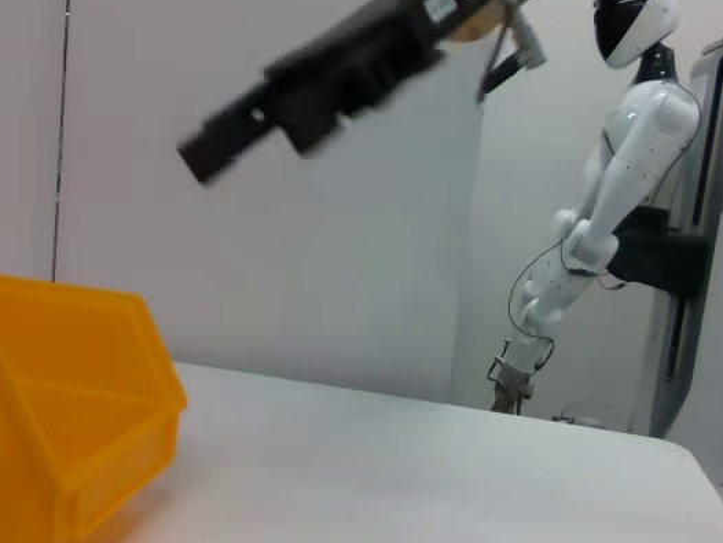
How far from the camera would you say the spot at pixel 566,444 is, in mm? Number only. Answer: 695
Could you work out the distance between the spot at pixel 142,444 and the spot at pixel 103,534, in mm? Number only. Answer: 57
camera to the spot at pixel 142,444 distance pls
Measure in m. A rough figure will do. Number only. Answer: 0.44
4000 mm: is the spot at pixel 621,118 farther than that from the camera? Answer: no
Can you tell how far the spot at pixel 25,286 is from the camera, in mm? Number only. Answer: 500
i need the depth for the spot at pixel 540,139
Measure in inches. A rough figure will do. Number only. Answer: 94
